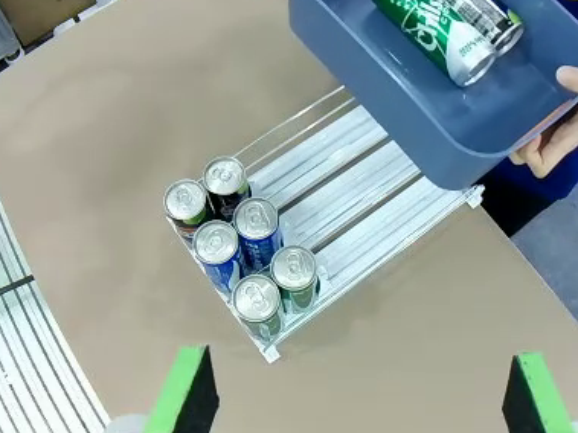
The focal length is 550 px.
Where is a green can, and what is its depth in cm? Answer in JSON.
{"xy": [411, 5], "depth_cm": 50.0}
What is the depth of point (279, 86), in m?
0.845
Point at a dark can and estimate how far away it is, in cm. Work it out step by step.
Location: (224, 177)
Endpoints: (211, 194), (246, 179)
Apparent size = √((246 - 211)² + (194 - 179)²) = 38 px
Actual size ≈ 4.5 cm
Depth = focal length × actual size / apparent size = 550 × 4.5 / 38 = 65.1 cm
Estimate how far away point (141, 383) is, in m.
0.663
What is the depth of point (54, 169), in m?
0.767
